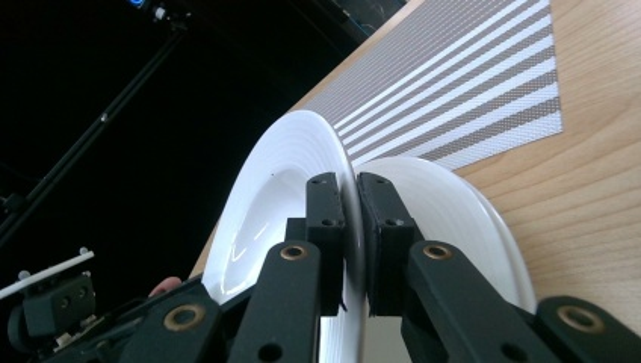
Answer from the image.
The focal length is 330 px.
the spot at 180,47 depth estimate = 137.5 cm.
the spot at 600,103 depth estimate = 15.6 cm.
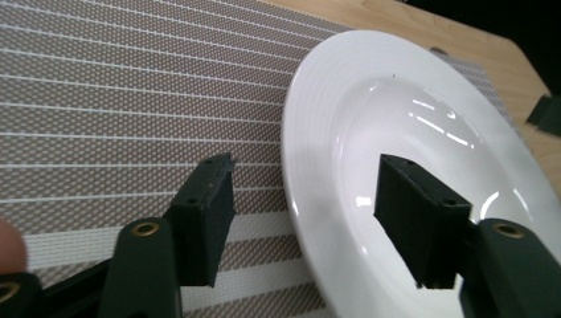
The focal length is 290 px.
the plate at 409,133 depth estimate = 19.7 cm.
the spot at 228,109 depth estimate = 15.2 cm.
